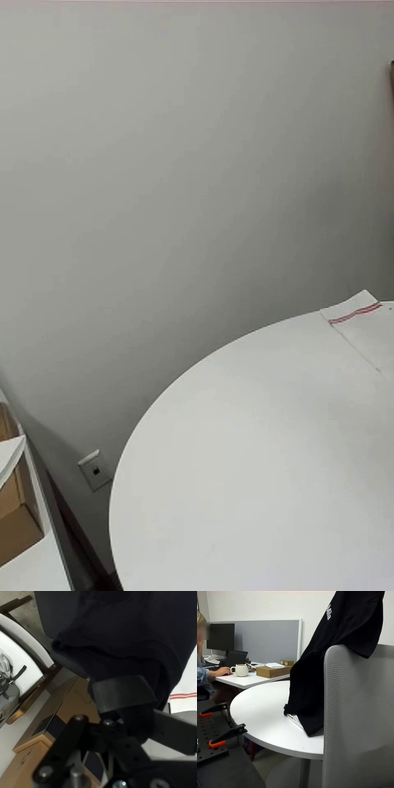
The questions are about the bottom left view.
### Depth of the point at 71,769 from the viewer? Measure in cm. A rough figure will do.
~9 cm

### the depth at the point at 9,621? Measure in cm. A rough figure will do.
~126 cm

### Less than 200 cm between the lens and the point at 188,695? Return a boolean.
true

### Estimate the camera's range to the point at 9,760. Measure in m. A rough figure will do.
~1.50 m

